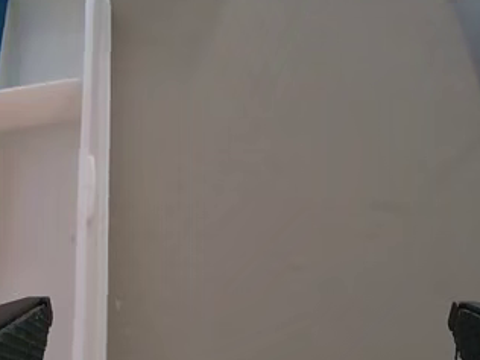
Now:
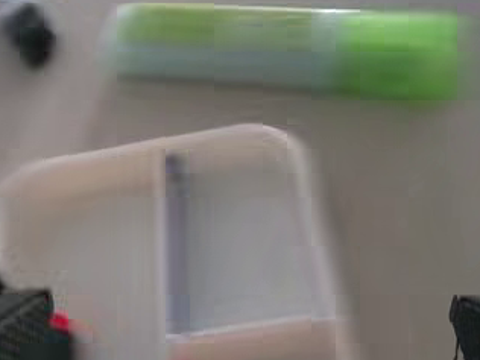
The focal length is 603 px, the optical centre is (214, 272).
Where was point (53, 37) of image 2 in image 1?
out of view
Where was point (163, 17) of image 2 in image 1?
out of view
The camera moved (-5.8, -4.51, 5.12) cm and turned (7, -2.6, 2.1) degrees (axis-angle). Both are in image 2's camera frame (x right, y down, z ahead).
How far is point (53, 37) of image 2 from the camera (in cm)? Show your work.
In image 1: out of view, so can't triangulate
Estimated depth ≈ 24.3 cm
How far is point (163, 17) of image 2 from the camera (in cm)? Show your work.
In image 1: out of view, so can't triangulate
Estimated depth ≈ 21.9 cm
